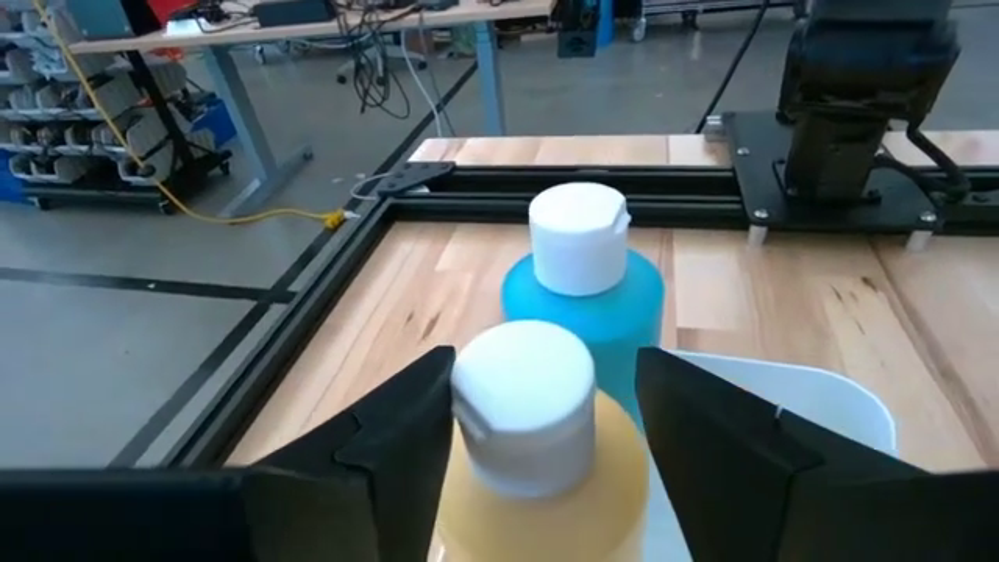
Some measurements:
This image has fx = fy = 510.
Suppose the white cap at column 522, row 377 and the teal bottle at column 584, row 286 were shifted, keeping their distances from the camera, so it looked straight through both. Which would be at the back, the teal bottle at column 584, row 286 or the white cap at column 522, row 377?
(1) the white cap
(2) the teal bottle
2
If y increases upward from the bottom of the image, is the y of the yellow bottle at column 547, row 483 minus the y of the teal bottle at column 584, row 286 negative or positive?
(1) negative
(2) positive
1
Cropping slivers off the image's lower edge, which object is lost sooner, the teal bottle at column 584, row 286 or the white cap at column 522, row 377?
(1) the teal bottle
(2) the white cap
2
